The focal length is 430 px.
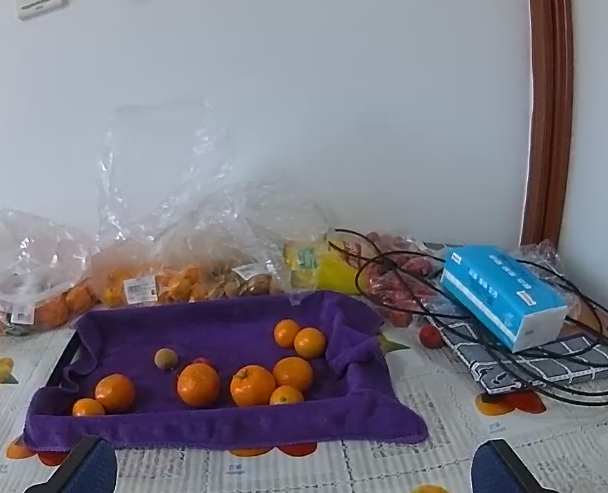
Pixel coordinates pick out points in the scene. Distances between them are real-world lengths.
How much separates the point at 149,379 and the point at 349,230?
39.8 cm

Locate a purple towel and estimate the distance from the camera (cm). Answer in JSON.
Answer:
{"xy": [217, 326], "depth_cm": 53.4}

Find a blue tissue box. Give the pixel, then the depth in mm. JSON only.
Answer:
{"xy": [505, 294], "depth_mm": 453}

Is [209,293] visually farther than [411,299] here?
Yes

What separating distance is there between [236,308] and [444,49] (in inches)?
20.05

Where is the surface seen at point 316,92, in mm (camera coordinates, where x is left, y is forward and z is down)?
(-20, 632, -237)

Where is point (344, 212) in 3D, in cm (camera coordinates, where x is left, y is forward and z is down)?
(-6.6, 70.7, -5.7)

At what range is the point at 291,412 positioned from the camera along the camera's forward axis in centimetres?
35.4

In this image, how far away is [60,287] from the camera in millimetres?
474

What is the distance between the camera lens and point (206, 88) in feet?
2.02

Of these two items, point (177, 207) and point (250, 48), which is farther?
point (250, 48)

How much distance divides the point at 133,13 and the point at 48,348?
50.5 cm

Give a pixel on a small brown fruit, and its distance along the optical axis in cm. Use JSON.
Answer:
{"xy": [166, 359], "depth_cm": 45.3}

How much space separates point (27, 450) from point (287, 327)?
321 millimetres

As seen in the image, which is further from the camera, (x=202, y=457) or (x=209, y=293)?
(x=209, y=293)

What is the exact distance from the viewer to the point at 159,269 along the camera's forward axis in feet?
1.89

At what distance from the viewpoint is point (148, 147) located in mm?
509

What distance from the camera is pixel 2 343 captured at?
0.52 metres

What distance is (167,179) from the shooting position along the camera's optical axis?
0.53 meters

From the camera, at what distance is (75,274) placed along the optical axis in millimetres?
482
